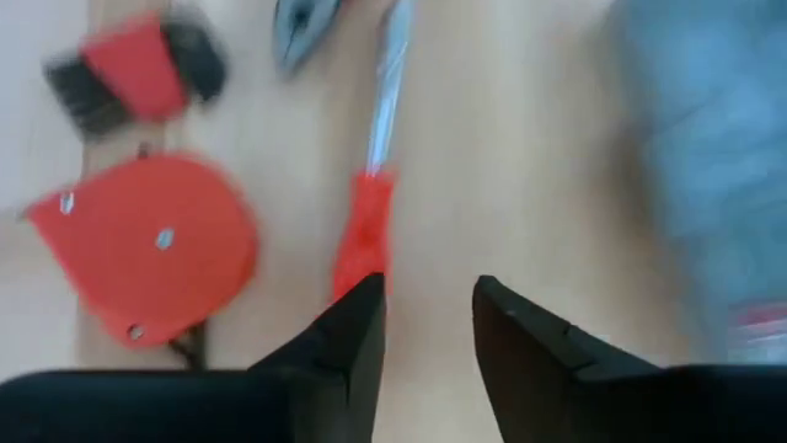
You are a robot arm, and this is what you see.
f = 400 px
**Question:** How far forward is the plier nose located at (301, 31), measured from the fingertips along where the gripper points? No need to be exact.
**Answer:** Roughly 70 mm.

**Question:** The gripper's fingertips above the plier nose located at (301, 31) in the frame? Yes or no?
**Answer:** No.

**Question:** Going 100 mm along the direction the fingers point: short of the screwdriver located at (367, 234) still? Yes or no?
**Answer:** No.

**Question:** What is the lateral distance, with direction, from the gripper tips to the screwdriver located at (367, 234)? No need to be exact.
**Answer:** Looks like 22 mm left.

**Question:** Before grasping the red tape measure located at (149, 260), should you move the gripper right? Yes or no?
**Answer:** No.

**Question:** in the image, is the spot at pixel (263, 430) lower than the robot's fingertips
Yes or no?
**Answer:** Yes.

